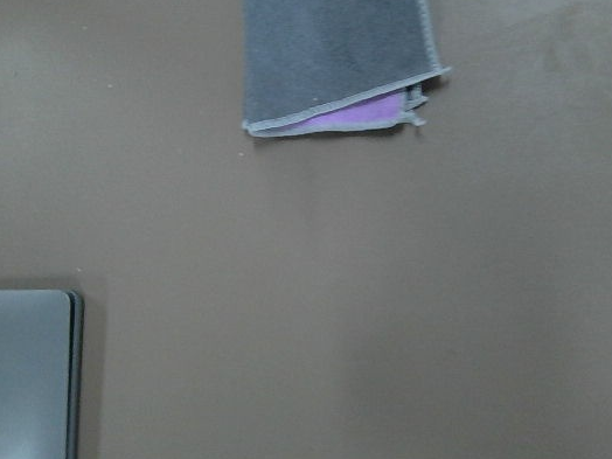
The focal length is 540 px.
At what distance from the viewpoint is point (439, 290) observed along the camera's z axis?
12.76 inches

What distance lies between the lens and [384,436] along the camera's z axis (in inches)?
12.99

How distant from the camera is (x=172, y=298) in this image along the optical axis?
389 mm

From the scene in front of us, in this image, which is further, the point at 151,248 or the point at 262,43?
the point at 151,248

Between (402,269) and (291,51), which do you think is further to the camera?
(291,51)

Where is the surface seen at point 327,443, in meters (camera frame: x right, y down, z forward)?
(0.014, 0.135, 0.342)

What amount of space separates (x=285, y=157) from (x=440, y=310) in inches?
5.64

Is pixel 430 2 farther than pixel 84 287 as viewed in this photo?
No

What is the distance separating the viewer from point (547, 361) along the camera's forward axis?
0.301 m

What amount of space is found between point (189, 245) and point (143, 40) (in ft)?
0.534

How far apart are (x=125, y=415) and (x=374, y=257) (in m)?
0.215

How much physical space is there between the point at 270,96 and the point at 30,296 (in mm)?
243

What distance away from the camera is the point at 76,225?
0.424 m

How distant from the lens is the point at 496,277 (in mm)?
313

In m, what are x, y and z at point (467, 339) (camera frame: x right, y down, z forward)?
(0.096, 0.065, 0.316)

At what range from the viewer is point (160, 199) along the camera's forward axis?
39.9 centimetres

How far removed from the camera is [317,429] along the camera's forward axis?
345 mm

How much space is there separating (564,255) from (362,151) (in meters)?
0.137

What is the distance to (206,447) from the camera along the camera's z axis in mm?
372

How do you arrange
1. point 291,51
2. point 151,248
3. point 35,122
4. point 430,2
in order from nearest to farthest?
point 430,2 < point 291,51 < point 151,248 < point 35,122

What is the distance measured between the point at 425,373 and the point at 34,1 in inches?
16.84

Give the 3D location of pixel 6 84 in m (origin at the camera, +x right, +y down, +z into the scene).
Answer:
(-0.249, -0.121, 0.461)

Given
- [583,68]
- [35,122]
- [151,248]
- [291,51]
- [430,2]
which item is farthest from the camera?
[35,122]
